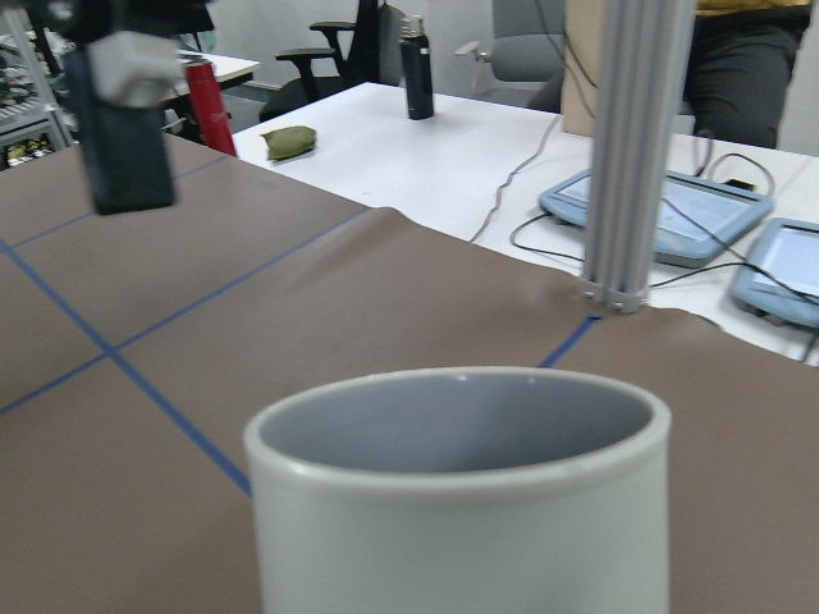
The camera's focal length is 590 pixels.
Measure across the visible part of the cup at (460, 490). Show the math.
Actual span: about 9.5 cm
Endpoints: (252, 490), (667, 490)
Span in the image = 667 - 252 = 415 px
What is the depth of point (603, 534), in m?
0.12
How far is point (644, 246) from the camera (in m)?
0.56
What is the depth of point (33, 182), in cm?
113.9
